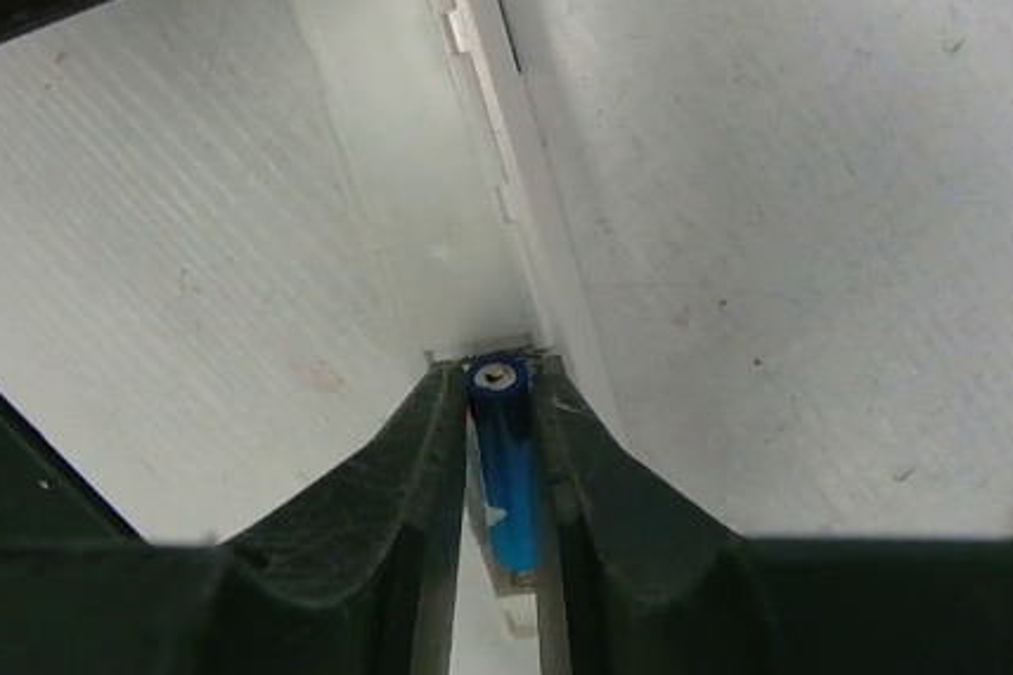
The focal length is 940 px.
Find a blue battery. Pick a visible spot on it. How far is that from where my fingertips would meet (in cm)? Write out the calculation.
Where the fingertips would meet: at (495, 394), depth ≈ 14.9 cm
Blue battery: at (500, 375), depth ≈ 14.7 cm
Forward = object depth - fingertip depth = 14.7 - 14.9 = -0.2 cm
Right of the fingertips ≈ 0.1 cm
Down from the fingertips ≈ -0.3 cm
Straight-line distance = √(forward² + right² + down²) = √((-0.2)² + 0.1² + (-0.3)²) = 0.4 cm
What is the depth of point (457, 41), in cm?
14.9
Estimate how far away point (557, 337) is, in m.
0.16
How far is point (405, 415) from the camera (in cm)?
12.0
